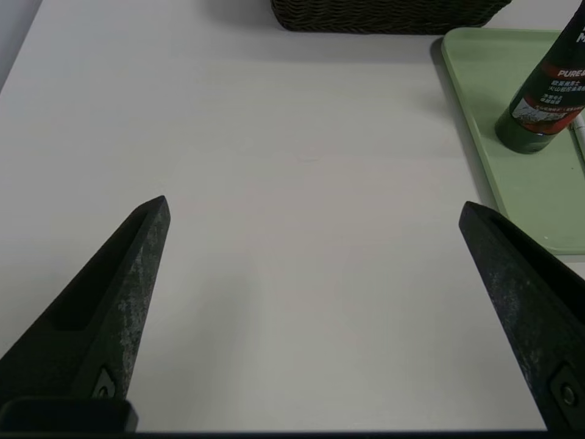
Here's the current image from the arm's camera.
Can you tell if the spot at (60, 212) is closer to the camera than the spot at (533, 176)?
Yes.
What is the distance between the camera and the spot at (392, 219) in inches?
12.2 in.
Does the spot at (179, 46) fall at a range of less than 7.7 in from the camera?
No.
